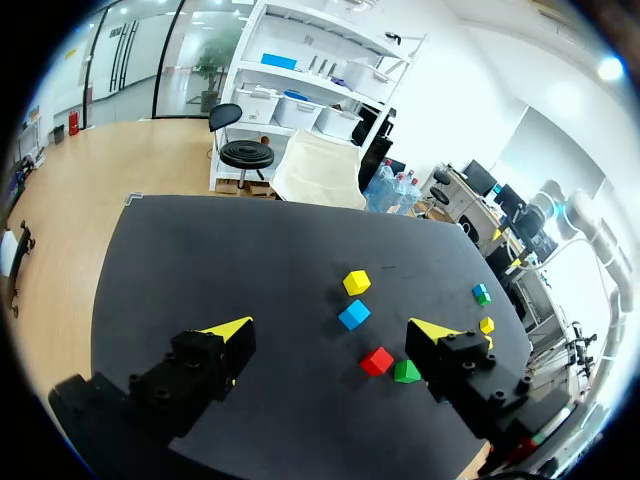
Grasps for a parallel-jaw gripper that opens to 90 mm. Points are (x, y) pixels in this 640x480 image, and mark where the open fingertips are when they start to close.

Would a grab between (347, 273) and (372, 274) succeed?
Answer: No

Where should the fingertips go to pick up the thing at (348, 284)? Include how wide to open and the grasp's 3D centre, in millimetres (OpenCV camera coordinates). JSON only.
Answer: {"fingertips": [[343, 270], [363, 303]], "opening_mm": 70, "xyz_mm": [40, 72, 356]}

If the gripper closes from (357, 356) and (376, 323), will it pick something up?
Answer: No

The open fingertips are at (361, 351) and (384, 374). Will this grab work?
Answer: Yes

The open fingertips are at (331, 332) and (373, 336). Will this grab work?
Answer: No

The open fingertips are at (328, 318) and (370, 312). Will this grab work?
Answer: Yes

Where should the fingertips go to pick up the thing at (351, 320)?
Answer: [[340, 305], [362, 328]]

